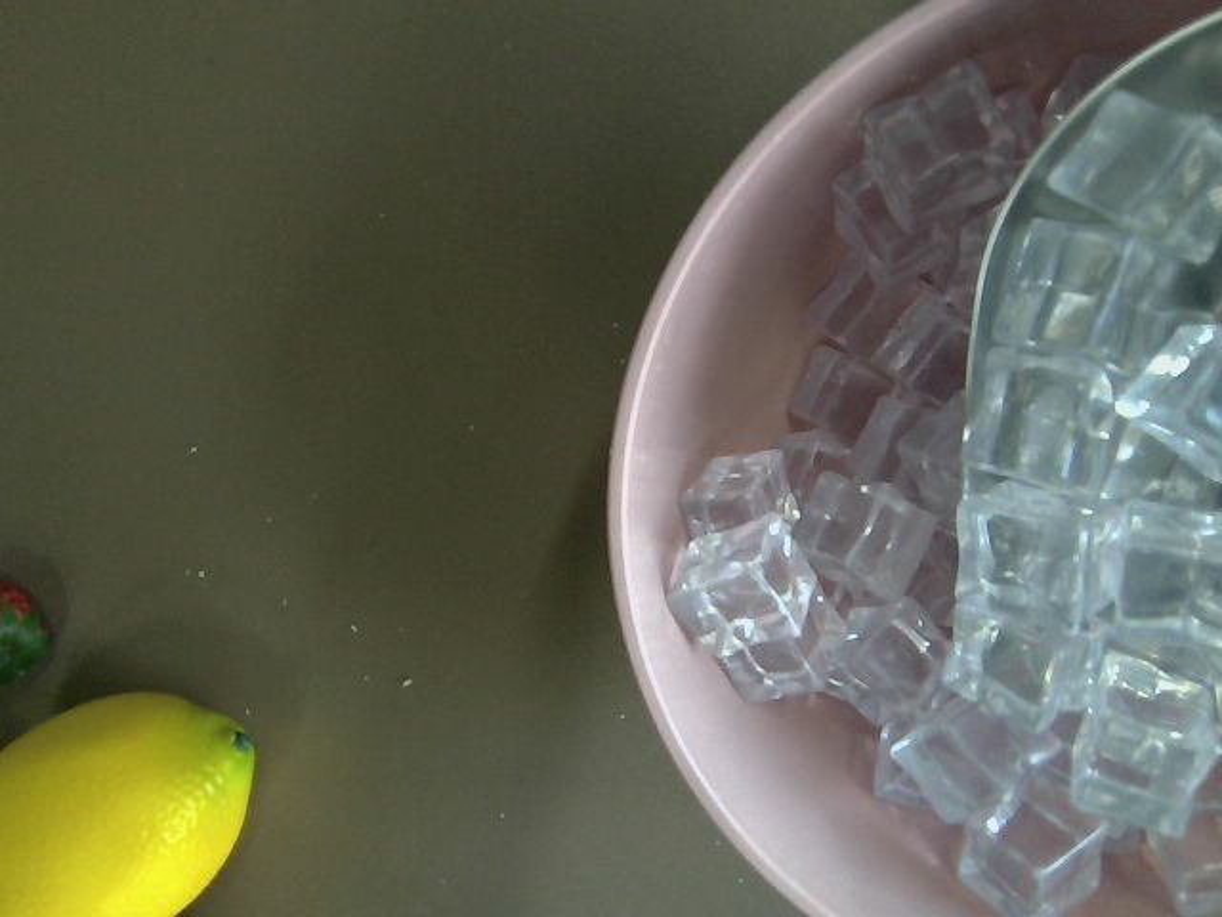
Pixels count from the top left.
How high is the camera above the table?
26.0 cm
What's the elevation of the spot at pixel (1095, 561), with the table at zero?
8.8 cm
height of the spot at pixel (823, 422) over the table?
2.6 cm
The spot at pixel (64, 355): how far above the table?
0.0 cm
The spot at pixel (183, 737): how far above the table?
3.4 cm
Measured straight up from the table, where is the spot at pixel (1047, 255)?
8.4 cm
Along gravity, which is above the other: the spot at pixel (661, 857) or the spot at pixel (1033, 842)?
the spot at pixel (1033, 842)
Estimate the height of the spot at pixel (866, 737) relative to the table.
3.7 cm
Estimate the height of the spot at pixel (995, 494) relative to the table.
8.3 cm
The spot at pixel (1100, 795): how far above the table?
8.8 cm
